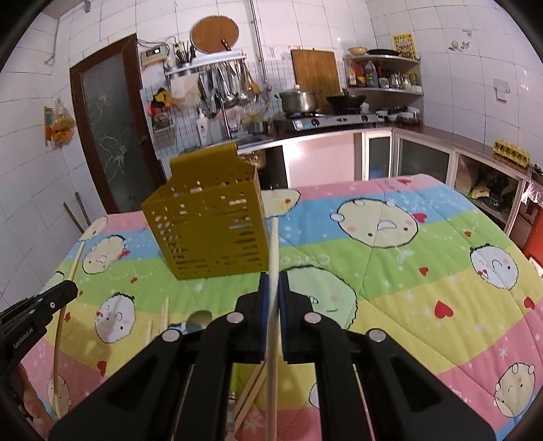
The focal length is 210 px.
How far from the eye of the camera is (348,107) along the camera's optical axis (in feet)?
4.16

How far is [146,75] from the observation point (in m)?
1.04

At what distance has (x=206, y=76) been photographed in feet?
3.84

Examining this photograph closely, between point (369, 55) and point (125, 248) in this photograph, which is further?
point (369, 55)

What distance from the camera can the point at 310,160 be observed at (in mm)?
1254

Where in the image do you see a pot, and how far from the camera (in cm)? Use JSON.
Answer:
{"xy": [299, 101], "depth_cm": 117.2}

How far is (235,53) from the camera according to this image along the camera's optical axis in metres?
1.16

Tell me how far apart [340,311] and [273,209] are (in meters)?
0.25

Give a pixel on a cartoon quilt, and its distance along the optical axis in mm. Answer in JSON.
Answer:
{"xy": [390, 271], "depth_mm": 233}

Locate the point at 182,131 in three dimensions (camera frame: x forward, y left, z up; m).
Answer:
(1.361, 0.671, 0.685)

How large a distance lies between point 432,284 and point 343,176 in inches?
51.93

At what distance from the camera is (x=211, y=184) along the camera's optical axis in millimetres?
299

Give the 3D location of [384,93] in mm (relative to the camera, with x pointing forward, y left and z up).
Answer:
(1578, -1121, 1299)

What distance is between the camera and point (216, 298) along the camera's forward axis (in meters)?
0.25

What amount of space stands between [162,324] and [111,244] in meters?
0.33

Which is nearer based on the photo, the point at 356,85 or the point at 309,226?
the point at 309,226

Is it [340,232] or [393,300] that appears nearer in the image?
[393,300]

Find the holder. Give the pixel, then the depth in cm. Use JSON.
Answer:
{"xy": [207, 233], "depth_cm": 25.2}

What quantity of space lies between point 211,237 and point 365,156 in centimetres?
137.0

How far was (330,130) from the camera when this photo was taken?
1166mm
